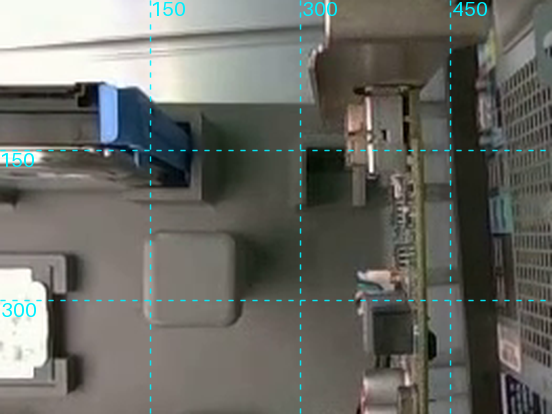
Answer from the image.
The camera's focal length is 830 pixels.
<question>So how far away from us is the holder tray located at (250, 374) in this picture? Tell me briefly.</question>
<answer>Close to 15.3 in.</answer>
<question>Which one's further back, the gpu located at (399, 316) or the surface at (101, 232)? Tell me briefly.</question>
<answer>The surface at (101, 232).</answer>
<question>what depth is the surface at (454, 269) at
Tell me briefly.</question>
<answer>15.2 in or so.</answer>
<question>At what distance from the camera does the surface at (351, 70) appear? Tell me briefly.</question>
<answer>5.5 in.</answer>
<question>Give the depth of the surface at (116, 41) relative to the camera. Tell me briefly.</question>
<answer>Approximately 15.9 in.</answer>
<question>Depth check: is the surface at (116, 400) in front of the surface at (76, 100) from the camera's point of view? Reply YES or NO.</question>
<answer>NO.</answer>
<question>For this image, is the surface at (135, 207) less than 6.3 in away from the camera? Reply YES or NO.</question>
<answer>NO.</answer>
